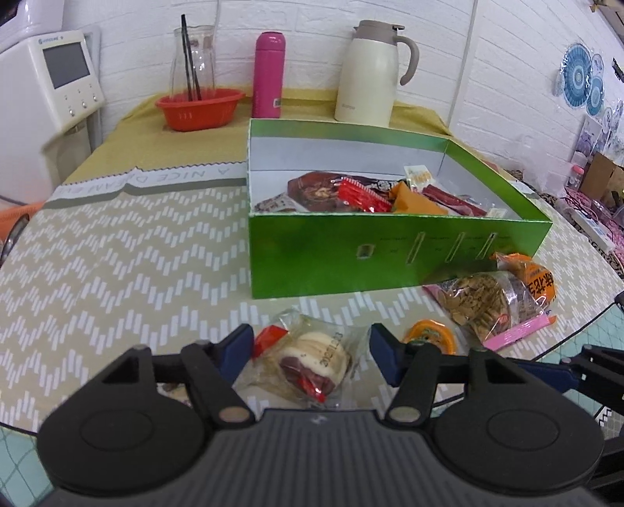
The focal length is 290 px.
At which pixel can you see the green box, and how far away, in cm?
(390,250), 19.1 cm

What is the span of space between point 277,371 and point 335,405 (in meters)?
0.040

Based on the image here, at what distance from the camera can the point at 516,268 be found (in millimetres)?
208

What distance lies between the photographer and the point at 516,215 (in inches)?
10.51

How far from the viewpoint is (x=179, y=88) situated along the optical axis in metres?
0.442

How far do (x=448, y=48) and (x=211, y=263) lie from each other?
0.833 metres

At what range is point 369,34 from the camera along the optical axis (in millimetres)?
477

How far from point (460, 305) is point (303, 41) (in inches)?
25.80

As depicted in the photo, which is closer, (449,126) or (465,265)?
(465,265)

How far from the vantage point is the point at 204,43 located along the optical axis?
0.399 meters

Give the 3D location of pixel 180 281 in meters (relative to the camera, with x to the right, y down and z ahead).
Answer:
(-0.105, 0.017, 0.199)

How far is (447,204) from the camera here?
0.942ft

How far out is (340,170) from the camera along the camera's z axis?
36.9 cm

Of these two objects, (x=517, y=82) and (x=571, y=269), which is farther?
(x=517, y=82)

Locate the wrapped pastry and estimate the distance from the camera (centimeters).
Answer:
(312, 361), 12.9 centimeters

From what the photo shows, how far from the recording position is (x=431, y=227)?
0.606ft

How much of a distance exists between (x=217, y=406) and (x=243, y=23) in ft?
2.342

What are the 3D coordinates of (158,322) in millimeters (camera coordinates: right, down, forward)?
(-109, 42, 169)

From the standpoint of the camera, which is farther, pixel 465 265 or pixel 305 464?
pixel 465 265
